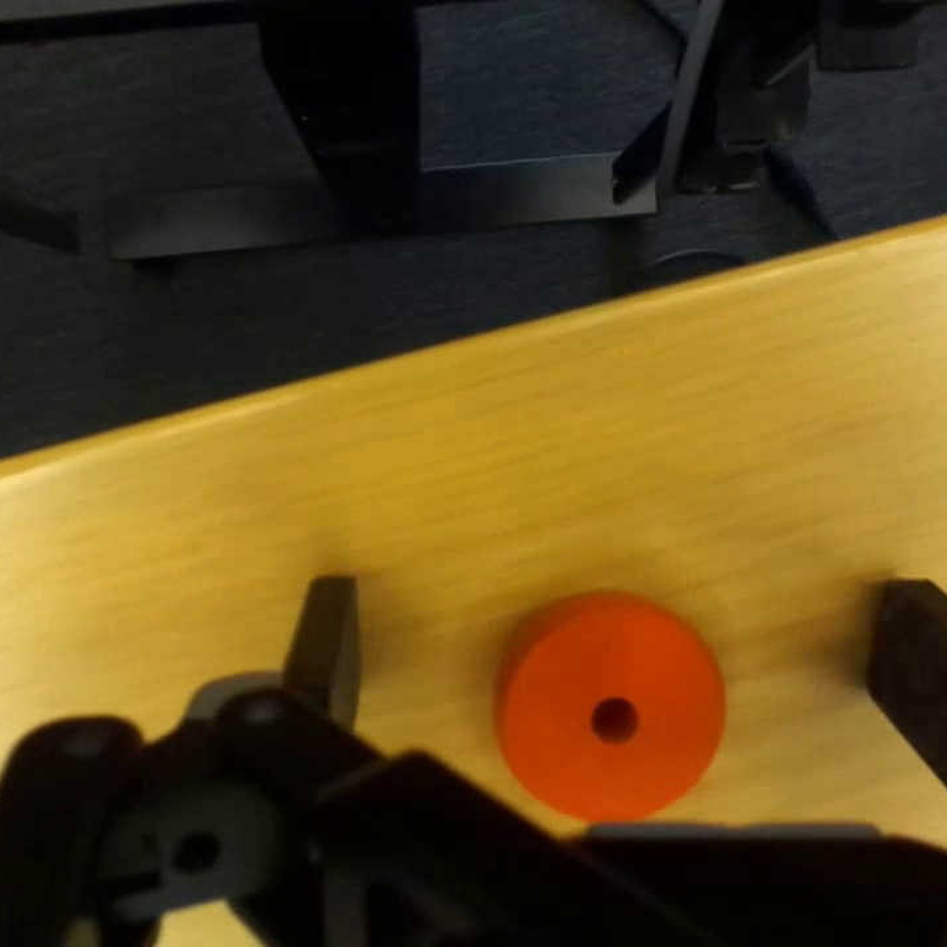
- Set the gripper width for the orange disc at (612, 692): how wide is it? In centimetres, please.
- 3.6 cm.
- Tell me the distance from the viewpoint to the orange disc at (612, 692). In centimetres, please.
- 15.2 cm.
